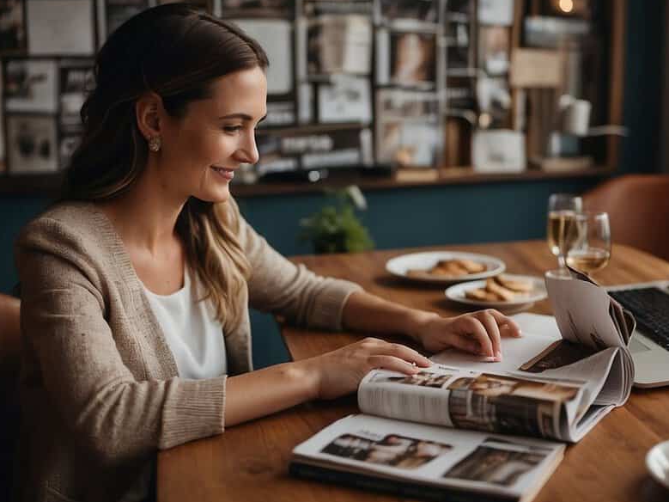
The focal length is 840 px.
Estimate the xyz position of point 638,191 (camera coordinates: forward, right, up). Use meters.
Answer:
(2.71, 1.01, 0.20)

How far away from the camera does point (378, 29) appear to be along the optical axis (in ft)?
10.7

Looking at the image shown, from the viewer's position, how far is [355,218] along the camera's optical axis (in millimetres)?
3226

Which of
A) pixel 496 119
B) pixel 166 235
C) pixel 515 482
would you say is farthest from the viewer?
pixel 496 119

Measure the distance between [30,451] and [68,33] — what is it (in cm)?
201

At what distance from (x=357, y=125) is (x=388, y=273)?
4.77 feet

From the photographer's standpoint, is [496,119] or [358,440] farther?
[496,119]

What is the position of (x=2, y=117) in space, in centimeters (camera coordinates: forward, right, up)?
(300, -115, 46)

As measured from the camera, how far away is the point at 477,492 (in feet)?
2.83

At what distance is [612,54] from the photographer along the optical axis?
3.47 meters

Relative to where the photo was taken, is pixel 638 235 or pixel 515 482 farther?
pixel 638 235

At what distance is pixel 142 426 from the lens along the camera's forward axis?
1081 mm

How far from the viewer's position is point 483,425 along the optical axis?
1.00 metres

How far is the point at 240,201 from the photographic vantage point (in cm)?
323

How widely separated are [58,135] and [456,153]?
1.52m

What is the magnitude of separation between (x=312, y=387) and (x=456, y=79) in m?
2.43

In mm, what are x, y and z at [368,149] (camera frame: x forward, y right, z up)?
(3334, 138, 404)

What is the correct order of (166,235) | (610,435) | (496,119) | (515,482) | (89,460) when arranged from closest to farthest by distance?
1. (515,482)
2. (610,435)
3. (89,460)
4. (166,235)
5. (496,119)

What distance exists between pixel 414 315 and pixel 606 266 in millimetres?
713

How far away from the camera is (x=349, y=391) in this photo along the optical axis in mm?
1171

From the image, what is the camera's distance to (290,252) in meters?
3.34

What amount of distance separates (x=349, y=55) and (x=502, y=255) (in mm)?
1420
